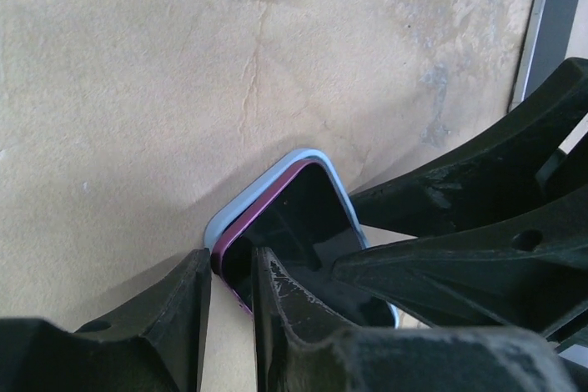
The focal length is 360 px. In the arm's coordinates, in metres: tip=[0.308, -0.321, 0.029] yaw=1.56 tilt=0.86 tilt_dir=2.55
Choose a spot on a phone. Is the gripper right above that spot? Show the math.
Phone: at (299, 220)
Going straight down, the gripper lands at: (226, 252)
Offset right in the picture ≈ 0.037 m
Offset up in the picture ≈ 0.010 m
Picture right, in the arm's axes = (cos(yaw), sin(yaw)) = (cos(1.56), sin(1.56)) = (0.011, 1.000)
Picture up, in the arm's axes = (-sin(yaw), cos(yaw)) = (-1.000, 0.011)
Move = offset right · picture right + offset up · picture up = 0.037 · (0.011, 1.000) + 0.010 · (-1.000, 0.011) = (-0.010, 0.037) m
Target = tip + move = (0.308, -0.321) + (-0.010, 0.037) = (0.298, -0.284) m
Distance to move = √((-0.010)² + 0.037²) = 0.038 m
Lined up (within 0.02 m)? 0.038 ≥ 0.02, so no
